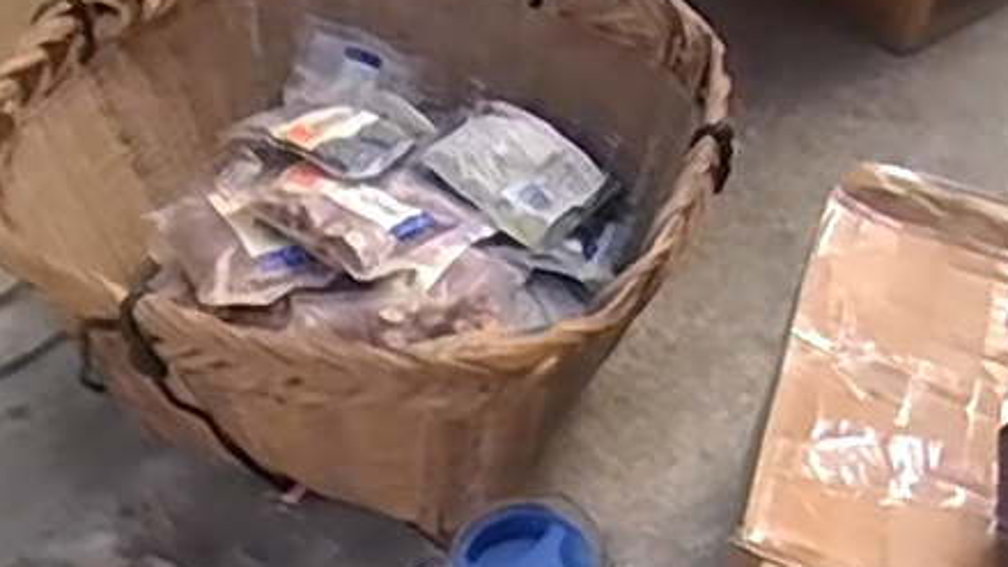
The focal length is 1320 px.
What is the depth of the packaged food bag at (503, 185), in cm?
111.8
